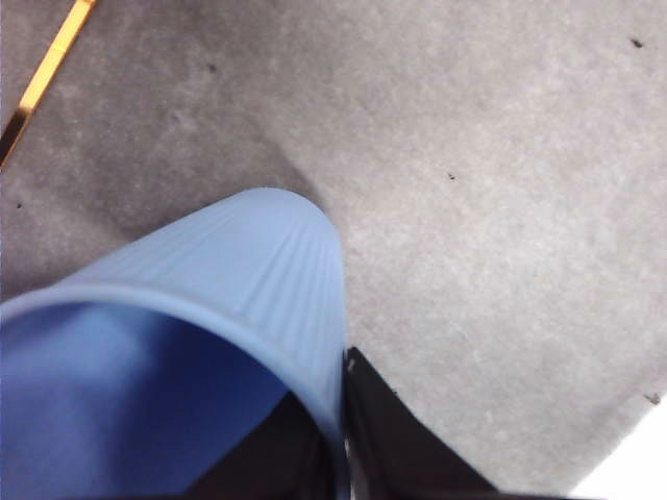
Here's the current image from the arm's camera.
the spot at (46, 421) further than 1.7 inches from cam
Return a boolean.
true
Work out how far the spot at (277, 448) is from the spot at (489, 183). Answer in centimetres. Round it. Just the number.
15
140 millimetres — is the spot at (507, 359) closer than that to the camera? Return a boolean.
false
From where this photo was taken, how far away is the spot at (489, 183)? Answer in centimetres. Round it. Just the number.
20
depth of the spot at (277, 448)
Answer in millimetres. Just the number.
78
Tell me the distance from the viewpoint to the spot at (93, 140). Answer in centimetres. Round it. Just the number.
19
